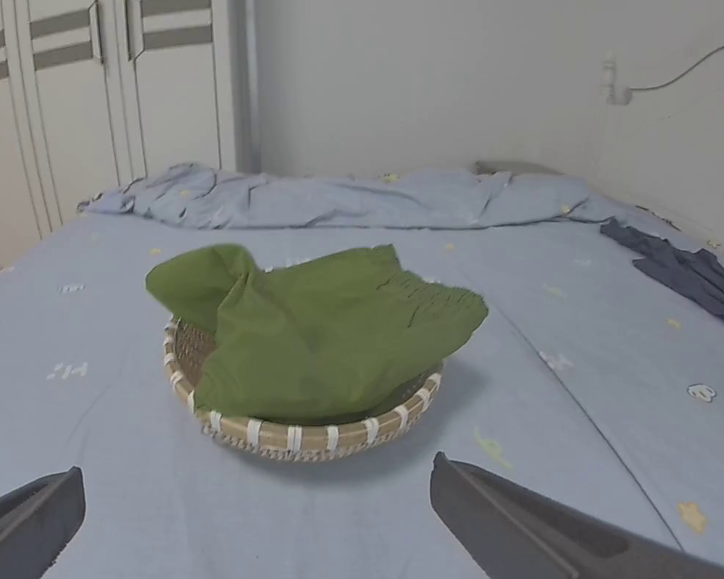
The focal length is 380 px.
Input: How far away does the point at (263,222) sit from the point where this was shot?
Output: approx. 33.3 in
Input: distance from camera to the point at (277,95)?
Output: approx. 65.3 in
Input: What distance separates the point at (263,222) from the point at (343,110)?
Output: approx. 46.5 in
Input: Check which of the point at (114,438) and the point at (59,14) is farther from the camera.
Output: the point at (59,14)
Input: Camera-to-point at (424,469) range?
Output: approx. 12.9 in
